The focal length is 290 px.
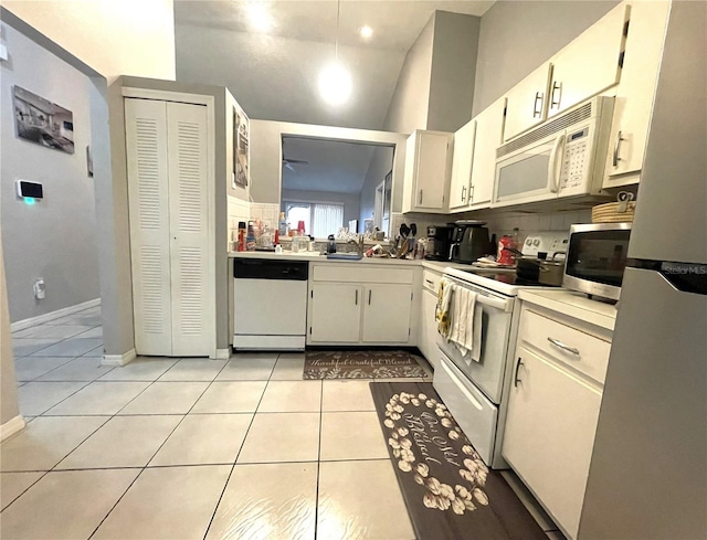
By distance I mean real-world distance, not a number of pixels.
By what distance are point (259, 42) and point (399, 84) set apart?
5.90 feet

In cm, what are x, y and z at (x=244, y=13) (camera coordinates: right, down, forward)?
(-111, -262, 300)

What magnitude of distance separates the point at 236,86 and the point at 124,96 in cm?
245

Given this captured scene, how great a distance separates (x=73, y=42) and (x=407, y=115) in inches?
117

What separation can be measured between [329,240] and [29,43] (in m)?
3.41

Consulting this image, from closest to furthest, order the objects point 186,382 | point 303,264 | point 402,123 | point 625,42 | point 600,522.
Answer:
point 600,522, point 625,42, point 186,382, point 303,264, point 402,123

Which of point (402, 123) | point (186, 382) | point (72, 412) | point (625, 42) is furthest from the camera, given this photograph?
point (402, 123)

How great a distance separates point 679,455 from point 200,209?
8.60ft

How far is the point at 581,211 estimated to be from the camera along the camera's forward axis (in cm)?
172

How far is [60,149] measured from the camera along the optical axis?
3172mm

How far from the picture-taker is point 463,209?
250 centimetres

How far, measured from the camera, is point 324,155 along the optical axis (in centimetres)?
589

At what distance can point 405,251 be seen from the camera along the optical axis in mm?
2939

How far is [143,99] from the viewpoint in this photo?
83.9 inches

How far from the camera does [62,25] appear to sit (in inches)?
64.5

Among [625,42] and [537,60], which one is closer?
[625,42]

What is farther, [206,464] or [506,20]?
[506,20]

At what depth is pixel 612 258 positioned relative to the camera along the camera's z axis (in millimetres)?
1074

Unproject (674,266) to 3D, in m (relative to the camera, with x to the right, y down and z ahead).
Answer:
(0.67, -0.01, 0.61)

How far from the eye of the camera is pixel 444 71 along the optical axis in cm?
285

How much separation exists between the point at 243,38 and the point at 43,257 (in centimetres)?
322

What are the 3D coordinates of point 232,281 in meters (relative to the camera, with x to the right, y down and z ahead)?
(-1.01, 0.09, 2.46)

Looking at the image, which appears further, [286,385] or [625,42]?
[286,385]
